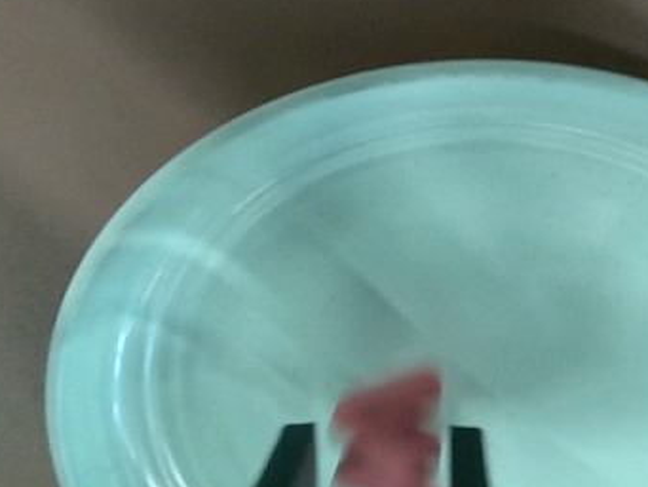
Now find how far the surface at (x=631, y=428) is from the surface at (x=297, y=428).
That's roughly 8.0 cm.

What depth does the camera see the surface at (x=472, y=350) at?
It's about 17.1 cm away.

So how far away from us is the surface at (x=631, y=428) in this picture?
Roughly 17.1 cm from the viewpoint.

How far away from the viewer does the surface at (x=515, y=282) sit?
Estimated at 16.0 cm.

